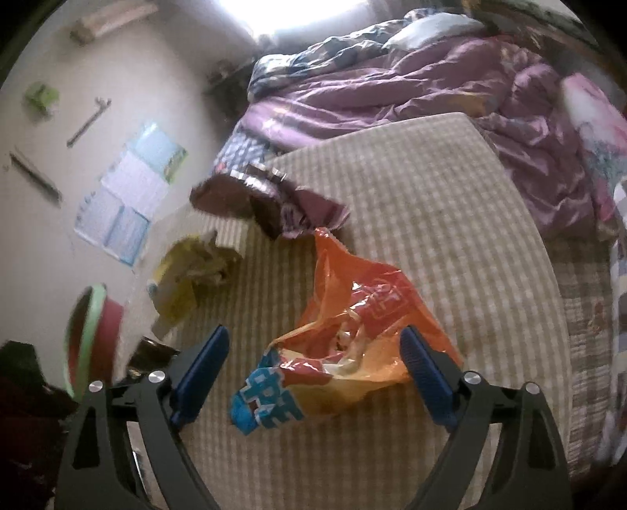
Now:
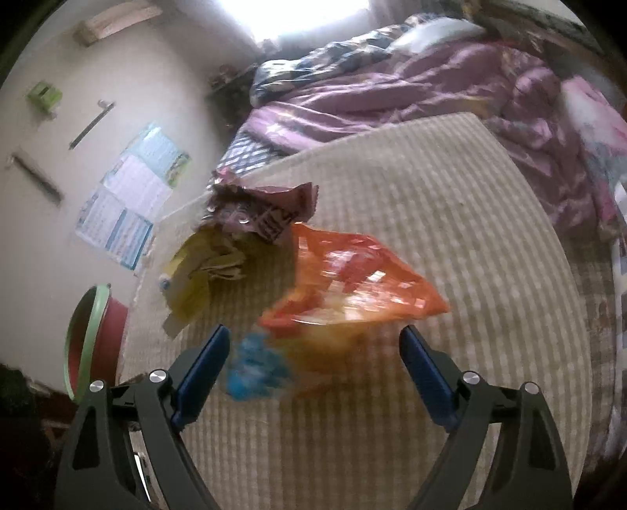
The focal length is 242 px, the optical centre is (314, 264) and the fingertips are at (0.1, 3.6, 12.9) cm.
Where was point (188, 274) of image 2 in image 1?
[175, 278]
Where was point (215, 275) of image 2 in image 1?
[199, 281]
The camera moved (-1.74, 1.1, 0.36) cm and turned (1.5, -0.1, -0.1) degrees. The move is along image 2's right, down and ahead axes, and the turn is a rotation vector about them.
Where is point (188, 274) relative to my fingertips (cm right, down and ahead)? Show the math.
Match in image 1: (175, 278)
Lens distortion: too large to triangulate
Estimated depth ≈ 20.7 cm
Right of the camera ≈ -12.0 cm
Down from the camera ≈ 0.9 cm
From the fingertips = (right, down, depth) - fingertips = (-12.0, 0.9, 20.7) - (0.1, 3.6, 12.9) = (-12.1, -2.7, 7.8) cm
Between the fingers? no
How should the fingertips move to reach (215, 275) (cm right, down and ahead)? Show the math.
Match in image 1: (199, 281)
Lens distortion: too large to triangulate
Estimated depth ≈ 21.5 cm
Right of the camera ≈ -9.3 cm
Down from the camera ≈ 1.0 cm
From the fingertips = (right, down, depth) - fingertips = (-9.3, 1.0, 21.5) - (0.1, 3.6, 12.9) = (-9.4, -2.6, 8.6) cm
Between the fingers? no
